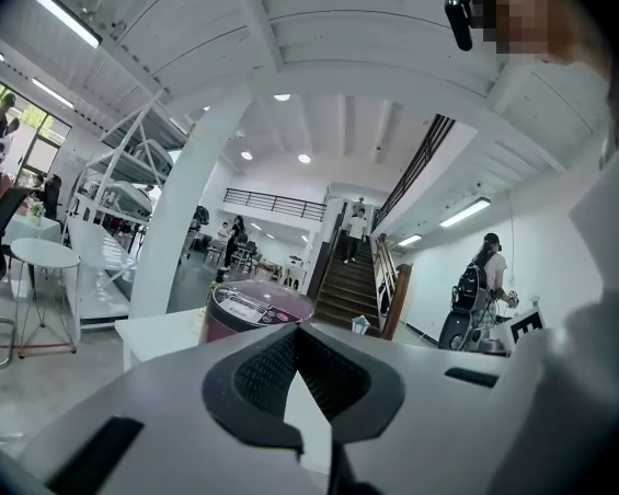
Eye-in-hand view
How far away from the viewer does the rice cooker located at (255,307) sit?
33.3 centimeters
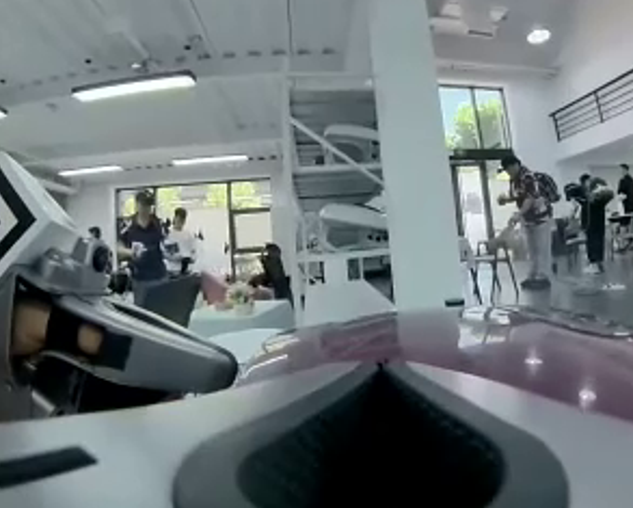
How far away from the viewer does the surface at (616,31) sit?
366.8 centimeters
